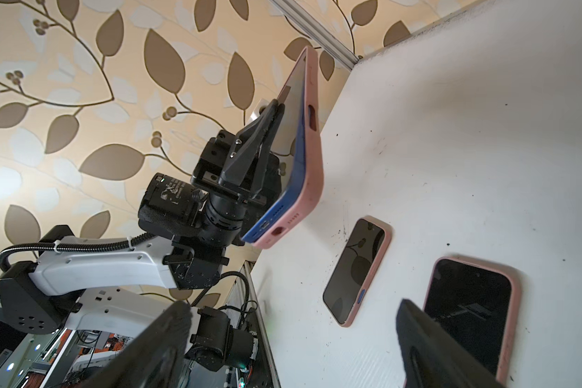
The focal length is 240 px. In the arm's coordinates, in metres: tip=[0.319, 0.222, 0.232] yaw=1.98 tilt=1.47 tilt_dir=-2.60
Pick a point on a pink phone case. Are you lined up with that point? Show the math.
Pink phone case: pixel (298, 211)
Spot straight below the gripper: below the picture
Offset right in the picture ≈ 0.017 m
Offset up in the picture ≈ 0.036 m
Picture right, in the arm's axes = (cos(yaw), sin(yaw)) = (cos(1.98), sin(1.98)) = (-0.398, 0.917)
Picture up, in the arm's axes = (-sin(yaw), cos(yaw)) = (-0.917, -0.398)
Move = offset right · picture right + offset up · picture up = 0.017 · (-0.398, 0.917) + 0.036 · (-0.917, -0.398) = (-0.040, 0.001) m
Goal = tip + move = (0.319, 0.222) + (-0.040, 0.001) = (0.279, 0.223) m
Length of the move = √((-0.040)² + 0.001²) = 0.040 m
Lined up (within 0.02 m)? 0.040 ≥ 0.02, so no
